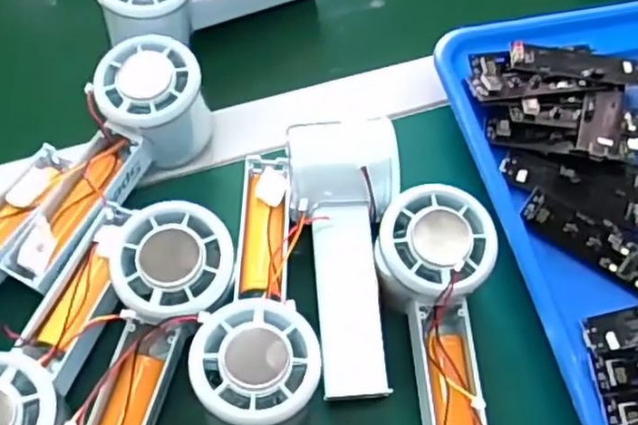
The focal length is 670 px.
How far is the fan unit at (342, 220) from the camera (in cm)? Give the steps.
Opposite edges: (342, 119), (358, 398)
Actual size ~ 14.6 cm
Size in the image = sqrt((358 - 342)**2 + (398 - 119)**2) = 279 px
Depth = focal length * actual size / size in the image = 670 * 14.6 / 279 = 35.1 cm
